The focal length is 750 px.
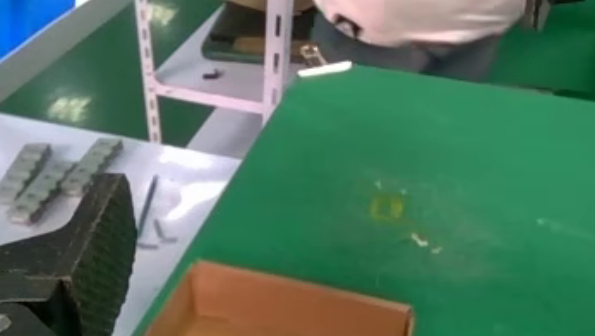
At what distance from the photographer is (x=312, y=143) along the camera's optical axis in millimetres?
837

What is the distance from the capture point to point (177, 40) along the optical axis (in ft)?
8.42

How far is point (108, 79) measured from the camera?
2.40 m

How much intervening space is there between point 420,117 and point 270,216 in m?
0.26

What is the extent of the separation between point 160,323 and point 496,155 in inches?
17.13

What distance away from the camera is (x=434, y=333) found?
0.61 meters

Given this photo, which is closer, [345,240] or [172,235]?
[345,240]

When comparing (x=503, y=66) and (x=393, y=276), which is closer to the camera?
(x=393, y=276)

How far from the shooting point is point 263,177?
78.2 centimetres

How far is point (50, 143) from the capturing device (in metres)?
1.02

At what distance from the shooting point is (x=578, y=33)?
1366 millimetres

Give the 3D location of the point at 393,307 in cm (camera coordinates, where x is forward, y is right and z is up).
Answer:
(56.1, 7.2, -10.4)

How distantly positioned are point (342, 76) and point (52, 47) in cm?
57.9

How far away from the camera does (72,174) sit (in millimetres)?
945

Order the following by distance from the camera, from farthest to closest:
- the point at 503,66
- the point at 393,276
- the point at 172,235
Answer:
the point at 503,66 > the point at 172,235 > the point at 393,276

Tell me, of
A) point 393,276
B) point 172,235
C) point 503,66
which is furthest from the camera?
point 503,66

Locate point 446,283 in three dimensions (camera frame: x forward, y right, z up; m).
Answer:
(0.658, 0.132, -0.102)

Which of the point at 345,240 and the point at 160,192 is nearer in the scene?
the point at 345,240

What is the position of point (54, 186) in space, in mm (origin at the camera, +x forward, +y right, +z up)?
(921, -297, -21)

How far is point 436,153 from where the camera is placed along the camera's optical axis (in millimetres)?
826

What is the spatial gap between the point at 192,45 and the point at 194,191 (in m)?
1.13

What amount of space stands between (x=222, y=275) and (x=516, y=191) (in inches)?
13.40

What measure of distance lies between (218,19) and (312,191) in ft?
4.68
